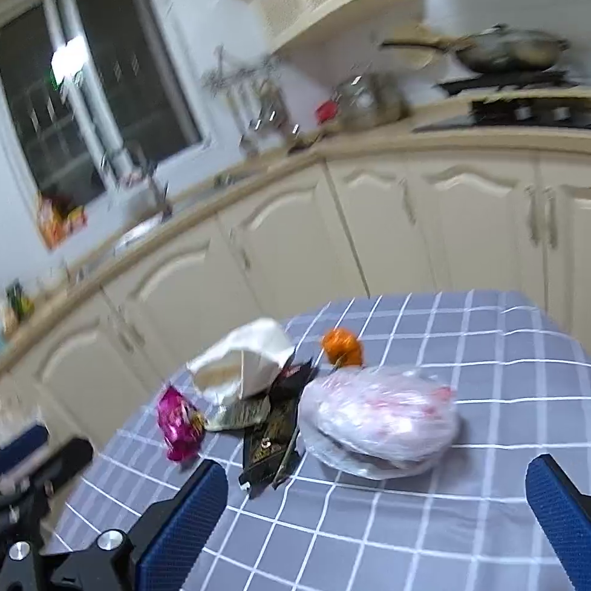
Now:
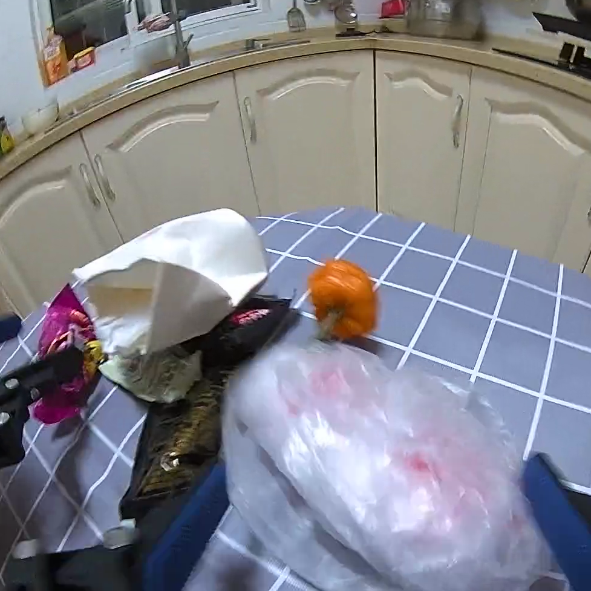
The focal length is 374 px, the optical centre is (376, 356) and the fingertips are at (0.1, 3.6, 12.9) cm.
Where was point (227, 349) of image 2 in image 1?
[283, 390]
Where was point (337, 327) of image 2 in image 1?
[342, 364]
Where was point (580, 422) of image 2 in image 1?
[484, 370]
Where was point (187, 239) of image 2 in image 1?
[248, 338]
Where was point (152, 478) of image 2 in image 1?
[258, 454]
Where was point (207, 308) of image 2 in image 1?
[268, 370]
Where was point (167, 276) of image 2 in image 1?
[245, 356]
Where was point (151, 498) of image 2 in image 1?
[259, 464]
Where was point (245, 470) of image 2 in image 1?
[310, 435]
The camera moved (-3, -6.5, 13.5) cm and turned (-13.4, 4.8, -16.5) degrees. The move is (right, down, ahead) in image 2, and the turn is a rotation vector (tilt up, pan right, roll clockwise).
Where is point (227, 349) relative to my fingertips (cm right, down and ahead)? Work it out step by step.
Same point in image 1: (283, 390)
Lens distortion: small
With the camera's turn undone = (283, 390) rotated by (13.4, -4.8, 16.5) degrees = (254, 269)
Shift in y = 269 - 349 = -80 px
Pixels from centre = 269 - 356 = -87 px
Depth = (focal length * move down - pixels from centre * move ahead) / shift = (374 * (-6.5) - (-87) * 13.5) / (-80) = (-2431 - (-1174.5)) / (-80) = -1256.5 / (-80) = 15.7 cm
Right of the camera: about -6.7 cm
Down from the camera: about -0.3 cm
Offset = (right, down, depth) - fingertips = (-6.7, -0.3, 15.7) - (0.1, 3.6, 12.9) = (-6.8, -3.9, 2.8) cm
Between the fingers? no
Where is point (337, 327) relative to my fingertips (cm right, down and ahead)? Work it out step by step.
Same point in image 1: (342, 364)
Lens distortion: small
With the camera's turn undone = (342, 364) rotated by (13.4, -4.8, 16.5) degrees = (321, 261)
Shift in y = 261 - 327 = -66 px
Pixels from centre = 261 - 356 = -95 px
Depth = (focal length * move down - pixels from centre * move ahead) / shift = (374 * (-6.5) - (-95) * 13.5) / (-66) = (-2431 - (-1282.5)) / (-66) = -1148.5 / (-66) = 17.4 cm
Right of the camera = (x - centre x) * depth / focal length = (337 - 376) * 17.4 / 374 = -1.8 cm
Down from the camera = (y - centre y) * depth / focal length = (327 - 356) * 17.4 / 374 = -1.3 cm
Offset = (right, down, depth) - fingertips = (-1.8, -1.3, 17.4) - (0.1, 3.6, 12.9) = (-1.9, -4.9, 4.5) cm
Between the fingers? no
